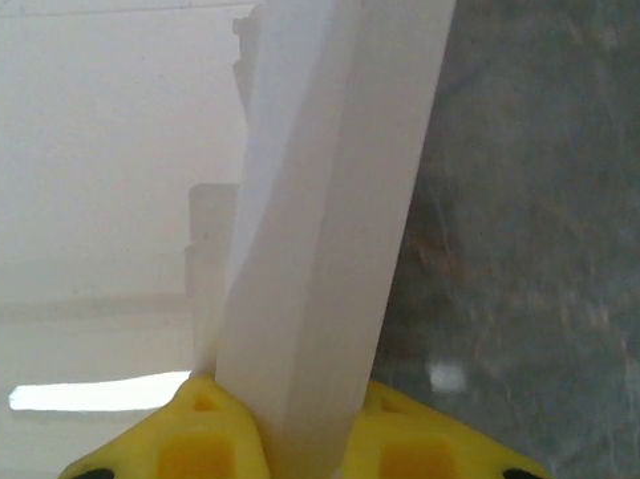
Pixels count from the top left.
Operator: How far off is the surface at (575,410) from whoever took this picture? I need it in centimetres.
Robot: 10.9 centimetres
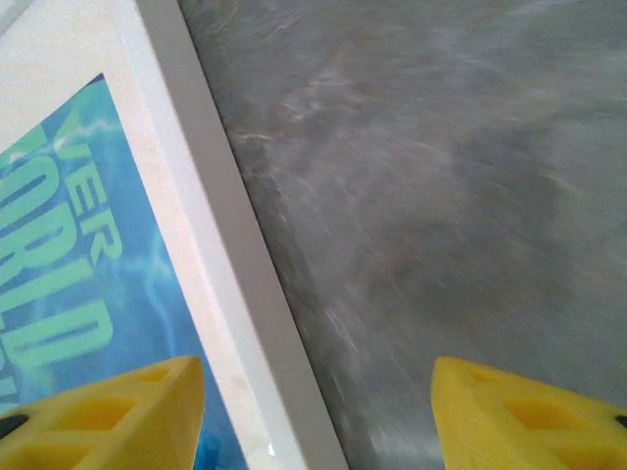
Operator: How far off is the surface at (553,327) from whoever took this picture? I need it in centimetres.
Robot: 11.9 centimetres
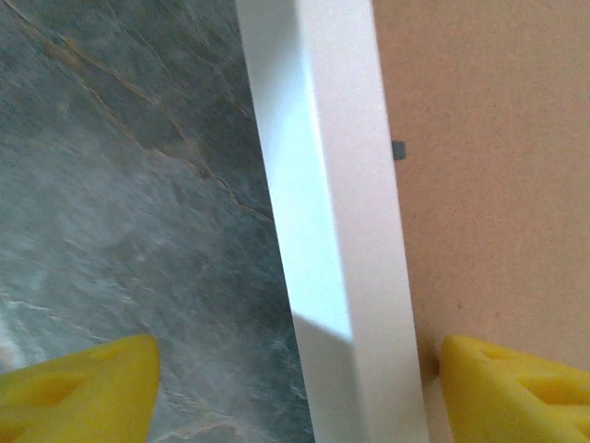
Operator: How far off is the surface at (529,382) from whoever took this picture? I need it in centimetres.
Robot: 7.0 centimetres
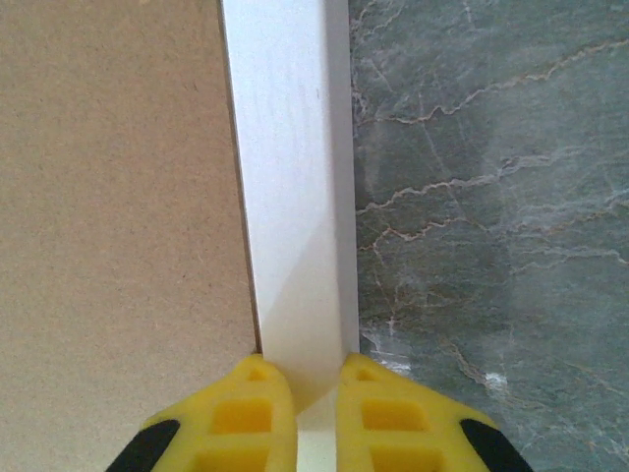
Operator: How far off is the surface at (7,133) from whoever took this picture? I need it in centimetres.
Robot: 11.2 centimetres
